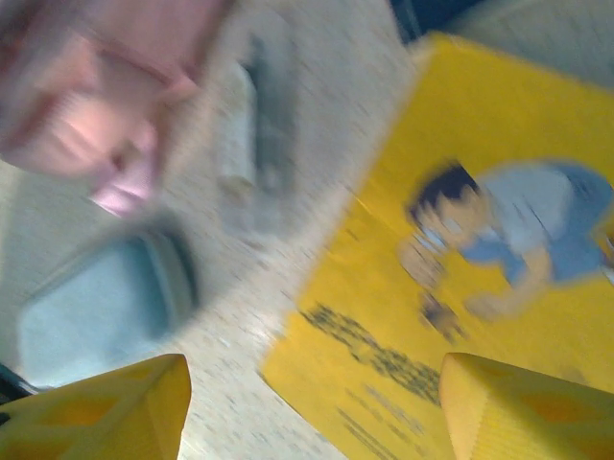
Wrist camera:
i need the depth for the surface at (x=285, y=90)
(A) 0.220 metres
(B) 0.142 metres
(A) 0.220 metres
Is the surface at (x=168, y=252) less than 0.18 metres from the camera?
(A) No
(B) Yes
(A) No
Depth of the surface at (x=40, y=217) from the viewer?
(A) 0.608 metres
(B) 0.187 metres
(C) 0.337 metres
(C) 0.337 metres
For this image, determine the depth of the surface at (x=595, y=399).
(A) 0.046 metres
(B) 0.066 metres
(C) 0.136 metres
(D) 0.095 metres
(B) 0.066 metres
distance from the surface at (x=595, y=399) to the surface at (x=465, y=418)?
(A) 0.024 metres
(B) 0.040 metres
(A) 0.024 metres
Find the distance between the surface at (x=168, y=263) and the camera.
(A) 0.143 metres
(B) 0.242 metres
(B) 0.242 metres
